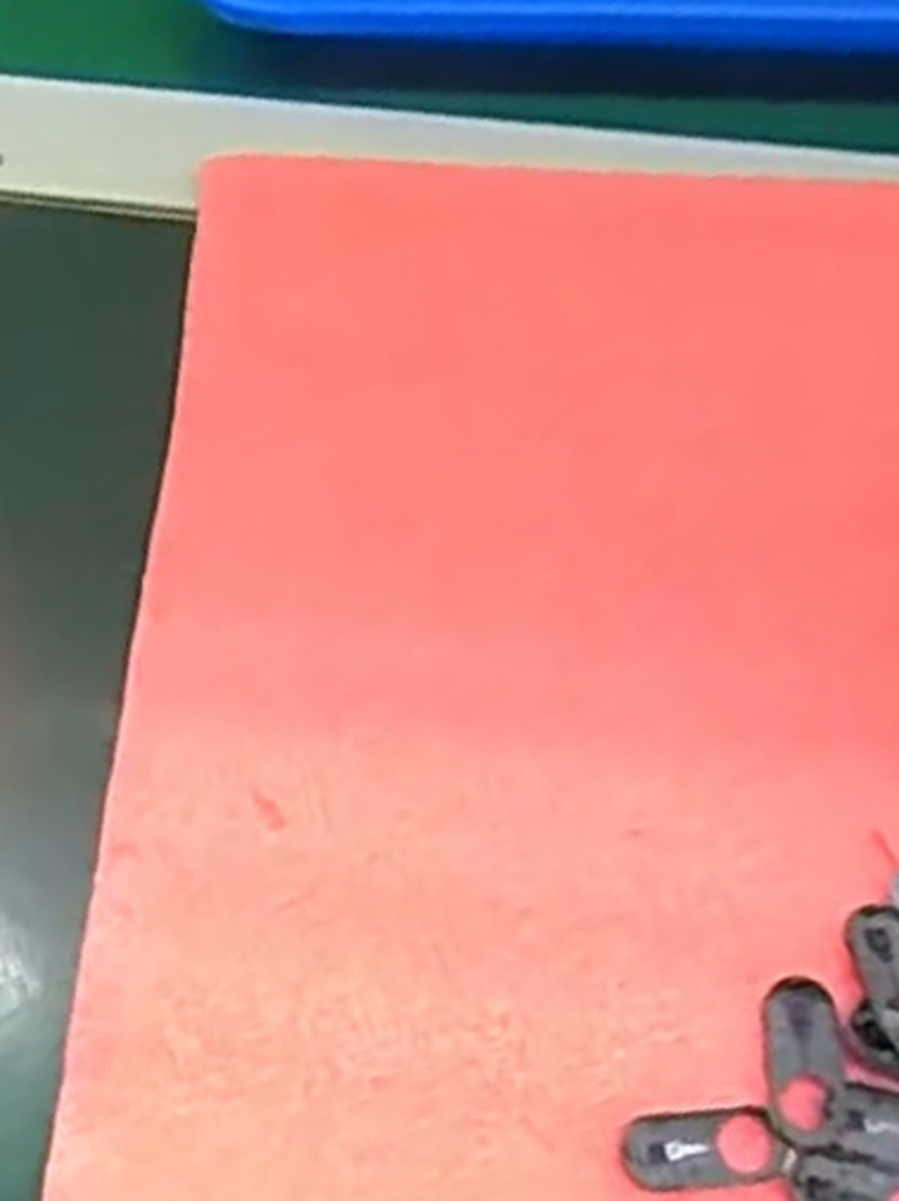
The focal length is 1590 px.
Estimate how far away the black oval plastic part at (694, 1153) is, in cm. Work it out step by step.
Opposite edges: (621, 1160), (787, 1145)
Real size: about 3.2 cm
Size in pixels = sqrt((787 - 621)^2 + (1160 - 1145)^2) = 167 px
Depth = focal length * real size / size in pixels = 1590 * 3.2 / 167 = 30.5 cm
